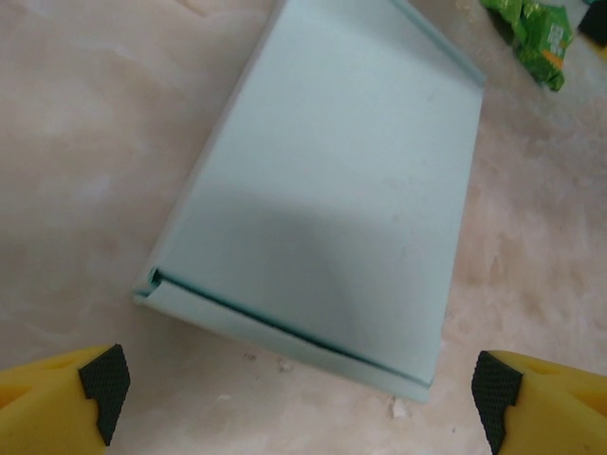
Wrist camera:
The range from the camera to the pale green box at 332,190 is 0.122 meters.
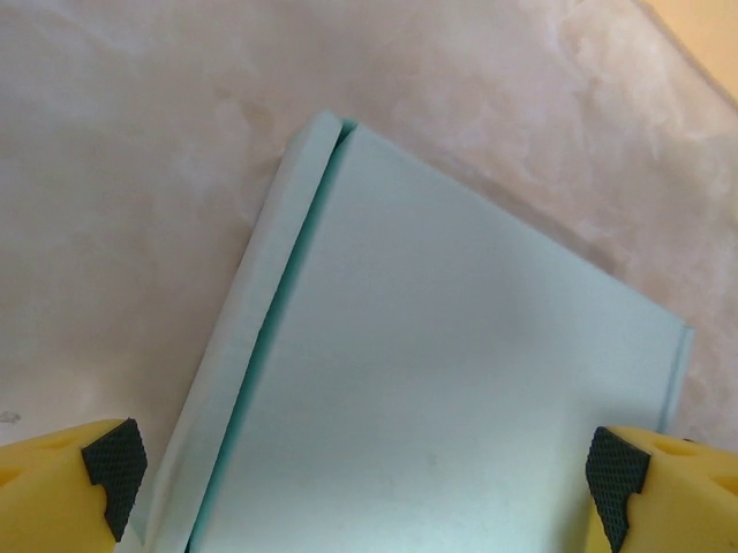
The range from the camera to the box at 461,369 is 0.116 meters.
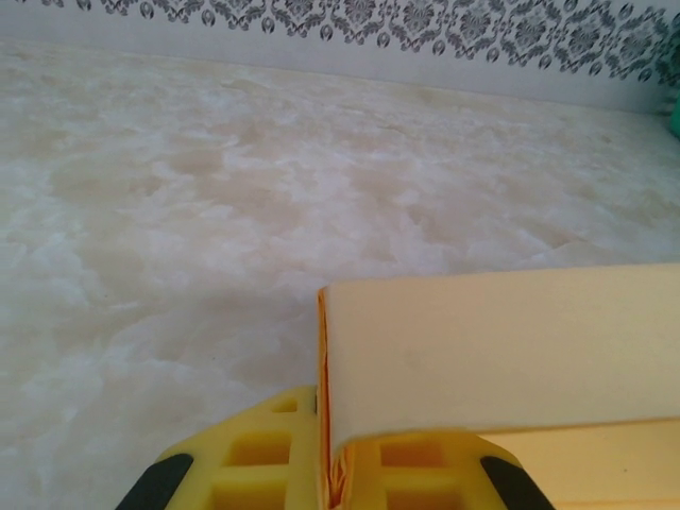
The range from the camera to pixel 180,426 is 0.167 meters.
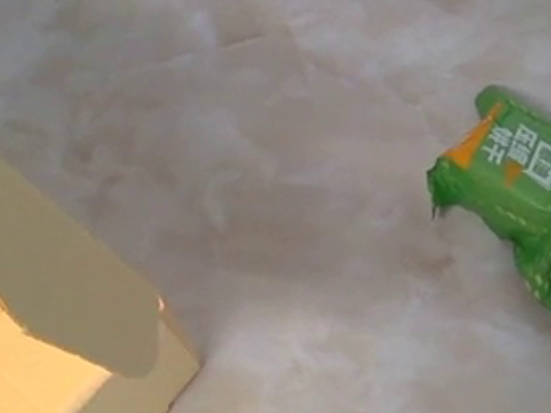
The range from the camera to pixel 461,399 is 0.238 meters.
